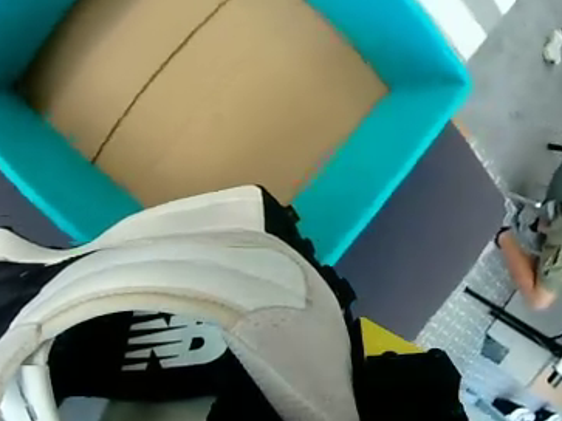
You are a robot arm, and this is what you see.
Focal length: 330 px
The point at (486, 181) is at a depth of 43.7 cm.
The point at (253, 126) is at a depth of 33.8 cm.
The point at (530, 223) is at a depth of 142.8 cm.
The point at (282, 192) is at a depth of 36.5 cm.
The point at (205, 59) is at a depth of 30.8 cm.
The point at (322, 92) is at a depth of 34.1 cm.
